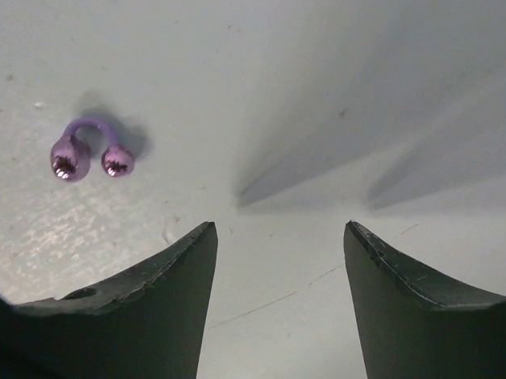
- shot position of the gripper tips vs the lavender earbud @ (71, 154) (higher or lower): lower
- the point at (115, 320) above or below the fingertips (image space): below
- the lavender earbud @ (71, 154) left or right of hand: left
